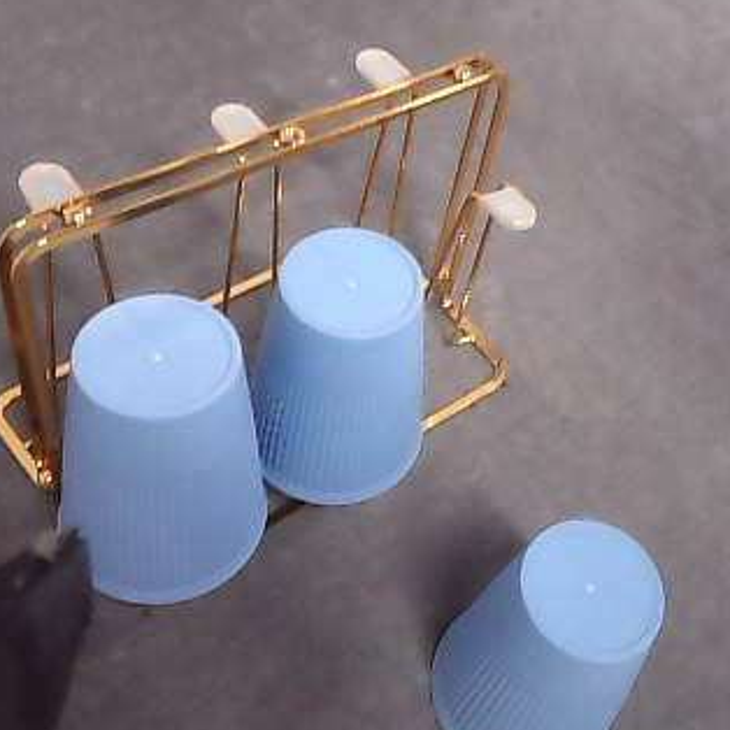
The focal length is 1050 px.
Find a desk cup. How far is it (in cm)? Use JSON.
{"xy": [545, 652], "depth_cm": 37.6}
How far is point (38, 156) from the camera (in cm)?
61.0
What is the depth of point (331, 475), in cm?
45.1
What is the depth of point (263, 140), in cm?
41.3
